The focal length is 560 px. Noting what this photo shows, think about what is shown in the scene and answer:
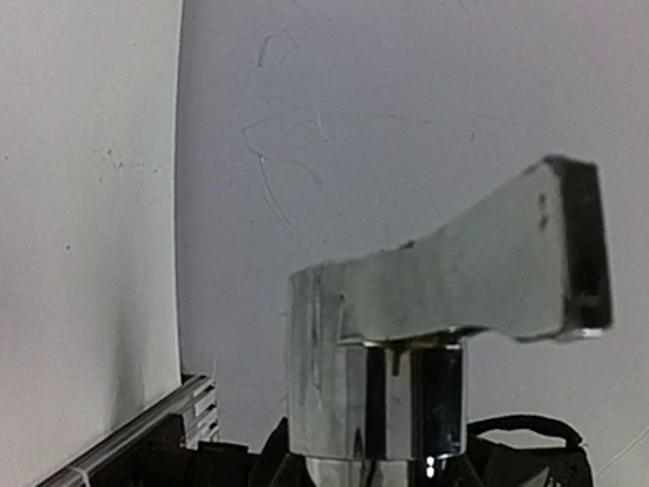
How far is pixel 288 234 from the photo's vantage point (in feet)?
2.41

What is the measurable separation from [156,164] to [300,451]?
2.077ft

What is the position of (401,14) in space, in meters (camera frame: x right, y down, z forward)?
(0.097, -0.296, 0.684)

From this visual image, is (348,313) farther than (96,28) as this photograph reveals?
No

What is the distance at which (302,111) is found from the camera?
71.8cm

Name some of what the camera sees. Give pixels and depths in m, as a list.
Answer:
- chrome faucet (437,294): 0.067 m

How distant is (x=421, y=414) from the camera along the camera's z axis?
0.260 ft

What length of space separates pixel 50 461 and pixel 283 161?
0.46 m

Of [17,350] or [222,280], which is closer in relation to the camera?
[17,350]

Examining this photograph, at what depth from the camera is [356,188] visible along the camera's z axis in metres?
0.71

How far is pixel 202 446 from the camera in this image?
56.8 cm

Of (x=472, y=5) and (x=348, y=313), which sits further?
(x=472, y=5)

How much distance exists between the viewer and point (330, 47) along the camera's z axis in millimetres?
705

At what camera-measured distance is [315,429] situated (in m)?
0.08

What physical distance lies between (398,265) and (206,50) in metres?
0.72

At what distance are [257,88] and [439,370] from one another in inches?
27.25

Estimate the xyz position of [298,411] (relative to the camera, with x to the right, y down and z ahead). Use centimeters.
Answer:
(-0.4, 2.7, 8.7)

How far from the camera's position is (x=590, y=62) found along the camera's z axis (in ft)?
2.09
